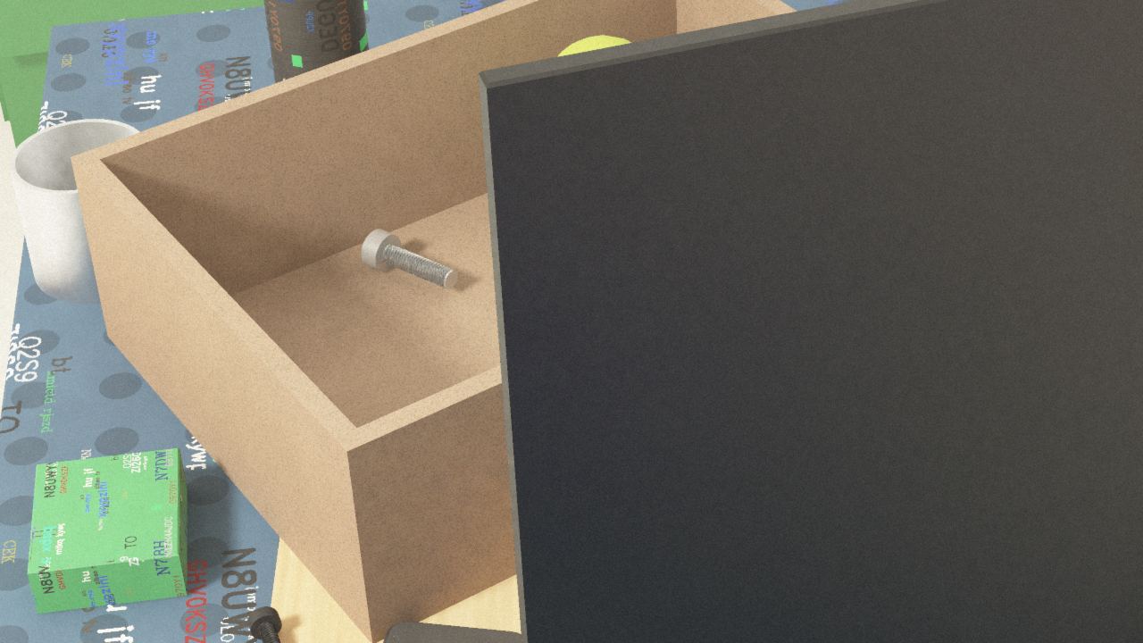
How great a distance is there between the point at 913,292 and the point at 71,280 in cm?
75.5

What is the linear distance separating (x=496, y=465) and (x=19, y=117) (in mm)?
1818

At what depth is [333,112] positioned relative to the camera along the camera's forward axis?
127.2 centimetres

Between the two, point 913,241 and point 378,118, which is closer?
point 913,241

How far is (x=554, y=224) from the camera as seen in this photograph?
1.935 feet

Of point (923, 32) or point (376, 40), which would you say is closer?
point (923, 32)

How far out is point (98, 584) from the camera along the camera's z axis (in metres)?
1.091

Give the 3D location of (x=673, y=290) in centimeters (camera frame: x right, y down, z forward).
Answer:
(2.8, -0.8, 61.4)

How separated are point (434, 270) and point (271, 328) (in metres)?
0.097

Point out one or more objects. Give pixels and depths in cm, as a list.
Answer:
- bolt (391,254): 129.4 cm

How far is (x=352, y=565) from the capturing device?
3.451ft

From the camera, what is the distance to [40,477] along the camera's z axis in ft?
3.727

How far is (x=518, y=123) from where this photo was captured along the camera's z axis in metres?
0.568

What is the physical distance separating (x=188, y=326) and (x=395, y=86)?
8.89 inches

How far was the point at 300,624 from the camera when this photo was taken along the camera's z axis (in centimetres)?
108.3

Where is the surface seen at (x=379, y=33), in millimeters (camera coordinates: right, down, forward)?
(-131, -196, 1536)

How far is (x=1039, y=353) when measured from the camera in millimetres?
669

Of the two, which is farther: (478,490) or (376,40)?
(376,40)
